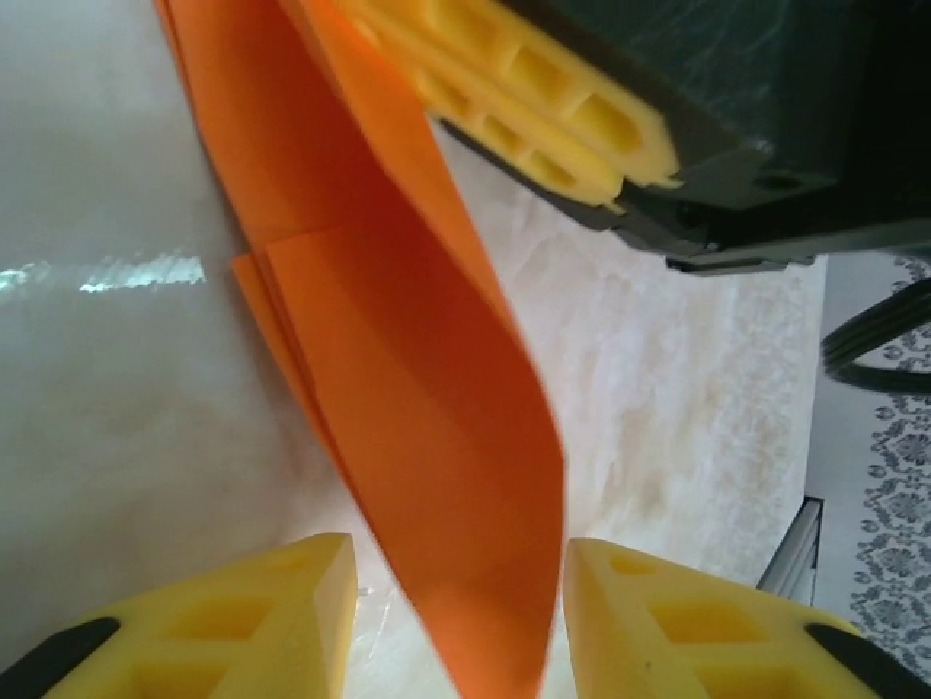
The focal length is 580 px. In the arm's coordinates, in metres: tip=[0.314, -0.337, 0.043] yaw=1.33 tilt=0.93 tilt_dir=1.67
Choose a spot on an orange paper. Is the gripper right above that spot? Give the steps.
Orange paper: pixel (370, 284)
Spot straight below the gripper: (456, 561)
Gap right in the image ≈ -0.003 m
Gap up in the image ≈ 0.046 m
Image right, in the arm's axes = (cos(yaw), sin(yaw)) = (cos(1.33), sin(1.33)) = (0.238, 0.971)
Image up, in the arm's axes = (-sin(yaw), cos(yaw)) = (-0.971, 0.238)
Move = gap right × image right + gap up × image up = -0.003 × (0.238, 0.971) + 0.046 × (-0.971, 0.238) = (-0.045, 0.008) m
Goal = tip + move = (0.314, -0.337) + (-0.045, 0.008) = (0.269, -0.329) m
Length of the move = √((-0.045)² + 0.008²) = 0.046 m
Lined up (within 0.02 m)? 0.046 ≥ 0.02, so no
